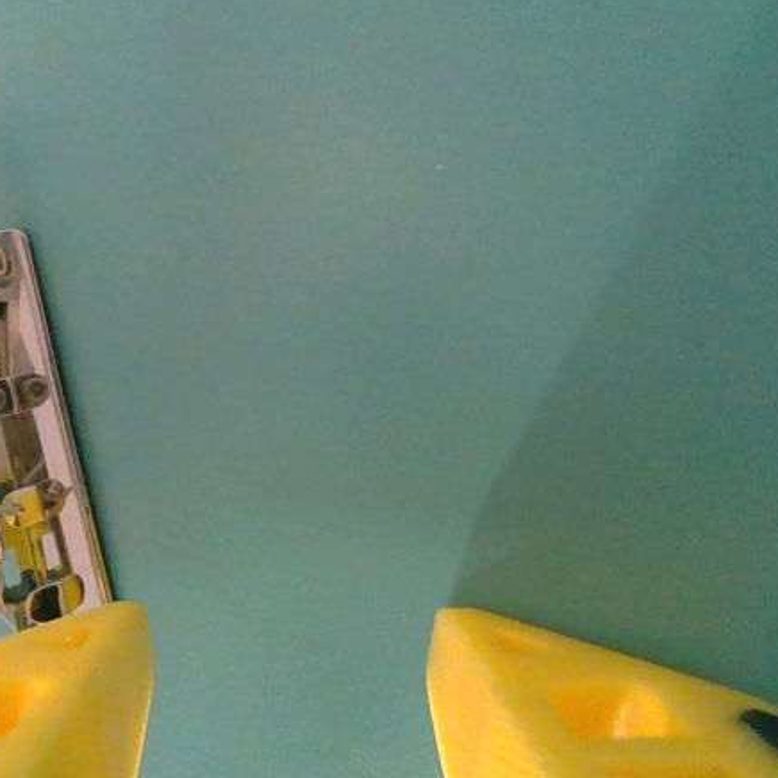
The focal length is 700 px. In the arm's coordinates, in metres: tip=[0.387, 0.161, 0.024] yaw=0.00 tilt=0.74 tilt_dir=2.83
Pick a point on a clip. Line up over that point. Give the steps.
Clip: at (8, 454)
Spot straight below the gripper: (353, 601)
Offset right in the image ≈ -0.077 m
Offset up in the image ≈ 0.008 m
Image right, in the arm's axes = (cos(yaw), sin(yaw)) = (cos(0.00), sin(0.00)) = (1.000, 0.000)
Image up, in the arm's axes = (-sin(yaw), cos(yaw)) = (0.000, 1.000)
Move = offset right × image right + offset up × image up = -0.077 × (1.000, 0.000) + 0.008 × (0.000, 1.000) = (-0.077, 0.008) m
Goal = tip + move = (0.387, 0.161) + (-0.077, 0.008) = (0.310, 0.169) m
Distance to move = √((-0.077)² + 0.008²) = 0.077 m
Lined up before the move (within 0.02 m)? 0.077 ≥ 0.02, so no
